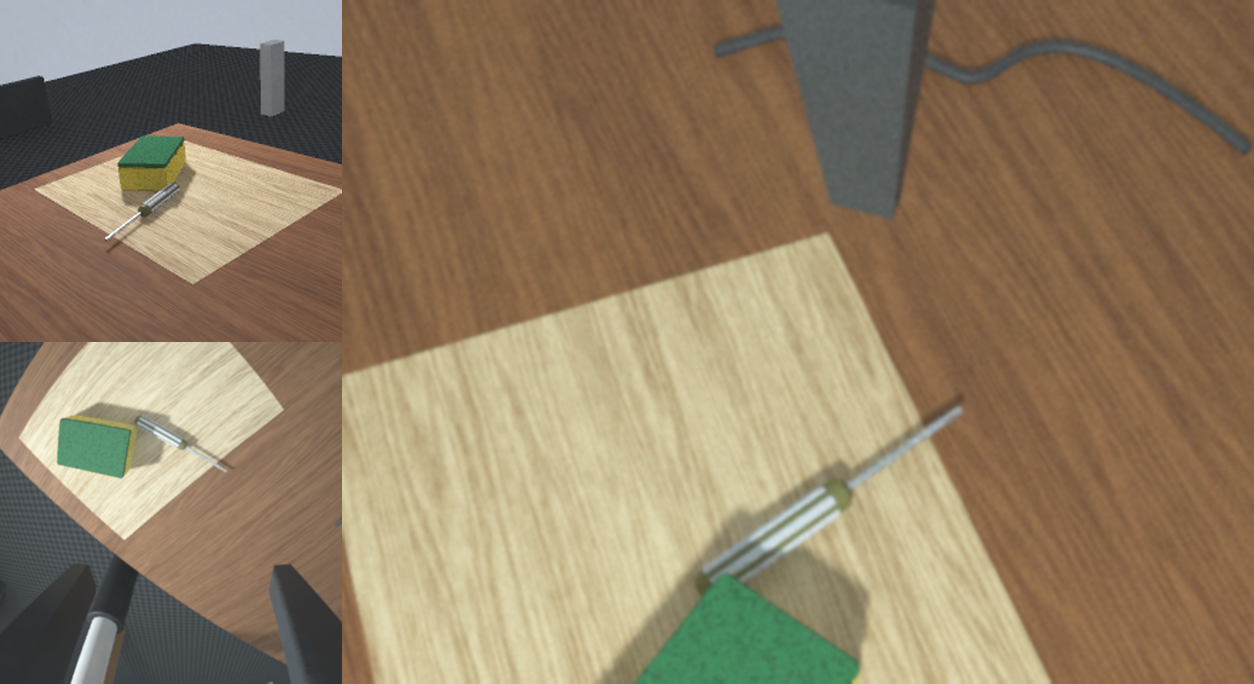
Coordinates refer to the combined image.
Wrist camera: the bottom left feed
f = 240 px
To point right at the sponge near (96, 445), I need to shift 12.2 cm to the left and 2.8 cm up.
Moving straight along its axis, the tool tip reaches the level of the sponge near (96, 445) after 20.8 cm.
